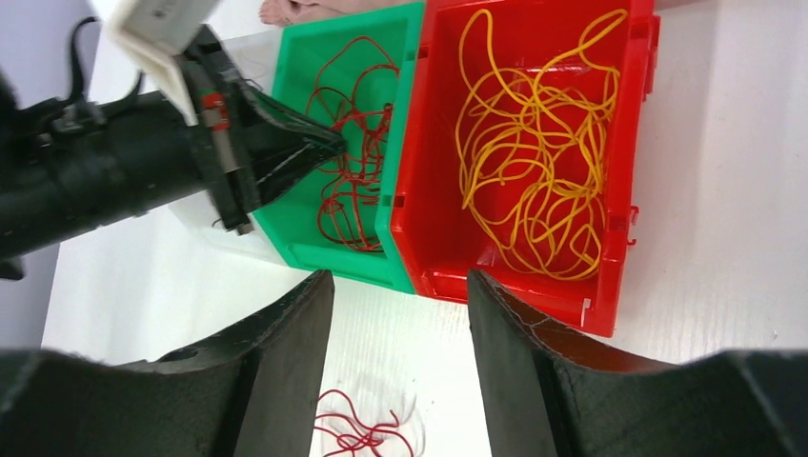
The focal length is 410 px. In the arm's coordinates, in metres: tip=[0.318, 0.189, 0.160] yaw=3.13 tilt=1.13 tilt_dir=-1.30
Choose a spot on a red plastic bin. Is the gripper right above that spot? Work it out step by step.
Red plastic bin: at (444, 245)
Where the gripper would land: (511, 286)
Gap right in the image ≈ -0.035 m
Gap up in the image ≈ 0.027 m
Image right, in the arm's axes = (cos(yaw), sin(yaw)) = (cos(3.13), sin(3.13)) = (-1.000, 0.012)
Image up, in the arm's axes = (-sin(yaw), cos(yaw)) = (-0.012, -1.000)
Move = gap right · image right + gap up · image up = -0.035 · (-1.000, 0.012) + 0.027 · (-0.012, -1.000) = (0.035, -0.027) m
Target = tip + move = (0.318, 0.189) + (0.035, -0.027) = (0.353, 0.162) m
Distance to move = √(0.035² + (-0.027)²) = 0.044 m
Lined up (within 0.02 m)? 0.044 ≥ 0.02, so no
